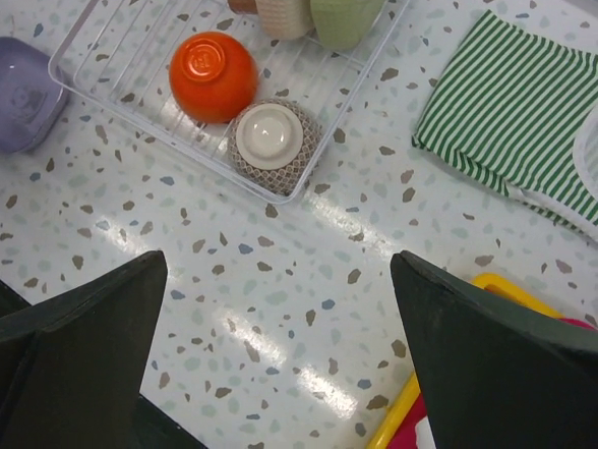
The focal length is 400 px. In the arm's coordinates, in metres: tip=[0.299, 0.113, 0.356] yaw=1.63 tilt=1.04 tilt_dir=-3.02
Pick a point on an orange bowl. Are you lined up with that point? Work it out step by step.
Orange bowl: pixel (213, 71)
Going straight down, the gripper lands at: (306, 270)
Error right in the image ≈ -0.100 m
Error up in the image ≈ 0.217 m
Image right, in the arm's axes = (cos(yaw), sin(yaw)) = (cos(1.63), sin(1.63)) = (-0.059, 0.998)
Image up, in the arm's axes = (-sin(yaw), cos(yaw)) = (-0.998, -0.059)
Move = error right × image right + error up × image up = -0.100 × (-0.059, 0.998) + 0.217 × (-0.998, -0.059) = (-0.211, -0.113) m
Goal = tip + move = (0.299, 0.113) + (-0.211, -0.113) = (0.088, 0.000) m
Length of the move = √((-0.211)² + (-0.113)²) = 0.239 m
Lined up (within 0.02 m)? 0.239 ≥ 0.02, so no
